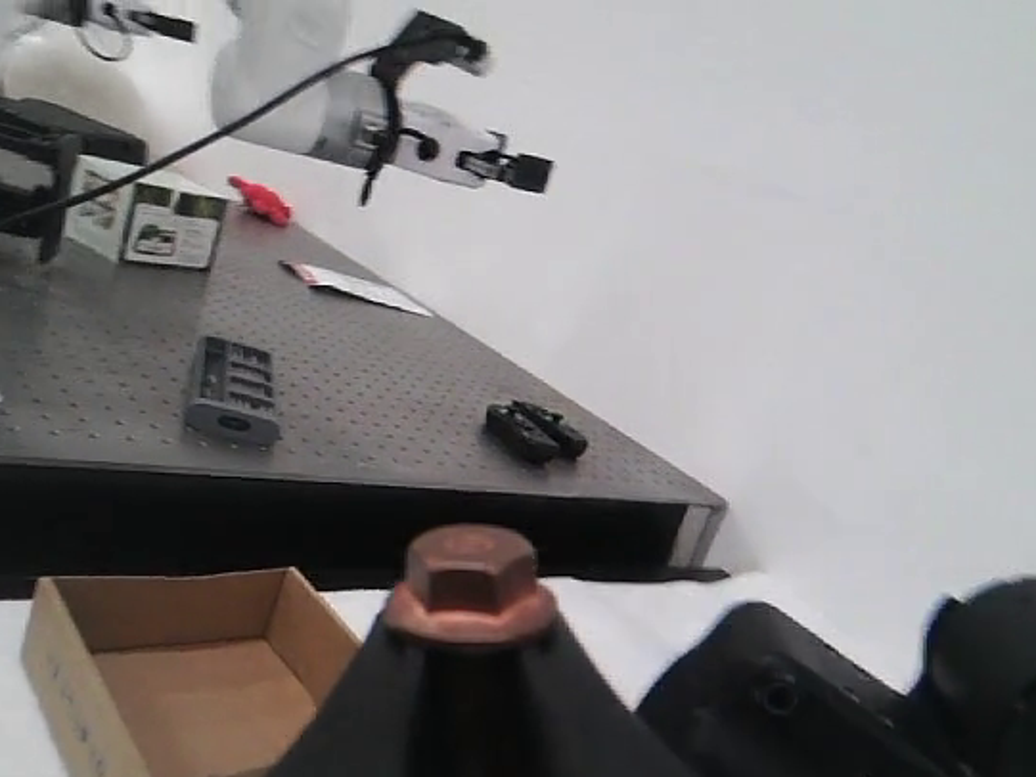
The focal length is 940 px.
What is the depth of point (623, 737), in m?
0.084
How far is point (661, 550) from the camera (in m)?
0.984
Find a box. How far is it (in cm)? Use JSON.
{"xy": [171, 710], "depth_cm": 48.9}
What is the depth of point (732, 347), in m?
1.029
